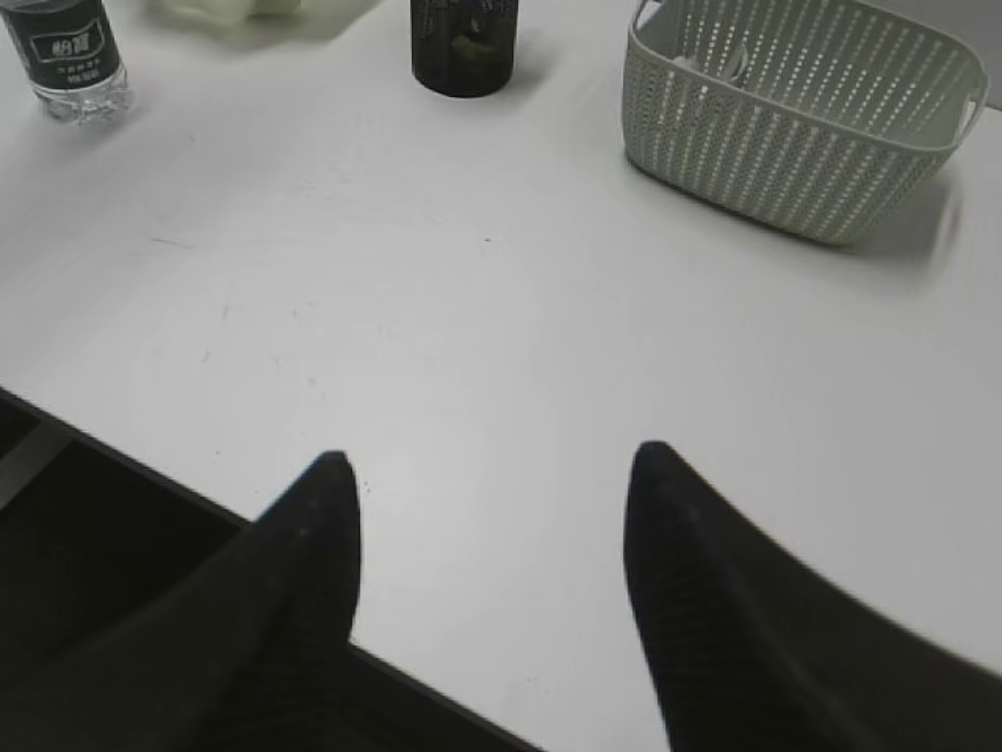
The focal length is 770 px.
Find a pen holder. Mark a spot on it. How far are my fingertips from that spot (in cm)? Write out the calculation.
Where the fingertips would meet: pixel (496, 508), depth ≈ 12.1 cm
Pen holder: pixel (462, 38), depth ≈ 53.3 cm
Forward = object depth − fingertip depth = 53.3 − 12.1 = 41.2 cm
Right of the fingertips ≈ -2.7 cm
Down from the fingertips ≈ -23.8 cm
Straight-line distance = √(forward² + right² + down²) = √(41.2² + (-2.7)² + (-23.8)²) = 47.7 cm
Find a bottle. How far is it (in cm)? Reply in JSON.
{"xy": [68, 60], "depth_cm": 47.7}
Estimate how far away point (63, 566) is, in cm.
109.0
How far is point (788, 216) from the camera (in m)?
0.48
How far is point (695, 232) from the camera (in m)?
0.49
